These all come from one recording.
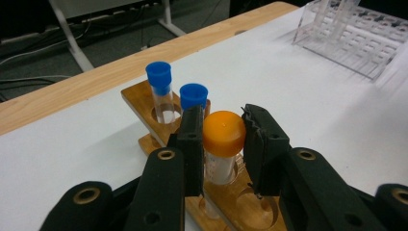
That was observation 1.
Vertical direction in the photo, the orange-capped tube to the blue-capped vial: up.
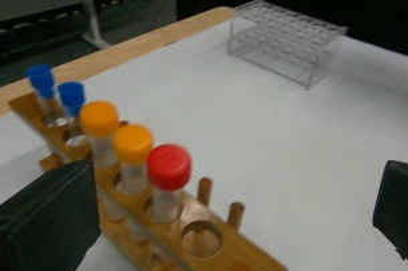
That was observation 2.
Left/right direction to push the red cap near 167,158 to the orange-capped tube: left.
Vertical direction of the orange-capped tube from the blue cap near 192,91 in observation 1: down
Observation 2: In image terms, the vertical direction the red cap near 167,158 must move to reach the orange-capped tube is up.
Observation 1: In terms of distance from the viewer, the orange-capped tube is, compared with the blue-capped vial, closer.
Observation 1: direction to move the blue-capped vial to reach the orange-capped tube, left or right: right
